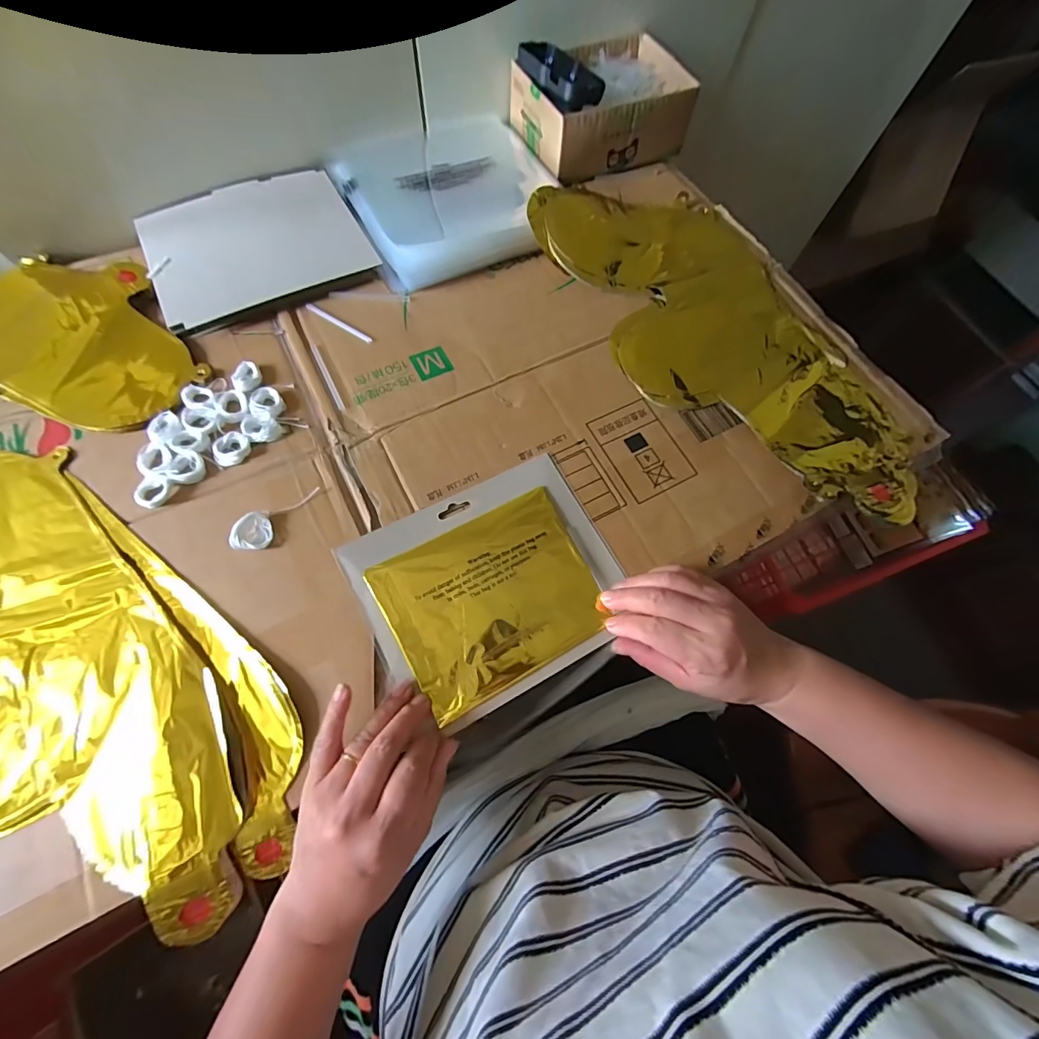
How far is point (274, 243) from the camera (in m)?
0.47
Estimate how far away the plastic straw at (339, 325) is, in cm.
44.7
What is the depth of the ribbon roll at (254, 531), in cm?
35.5
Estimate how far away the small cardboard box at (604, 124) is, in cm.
54.8
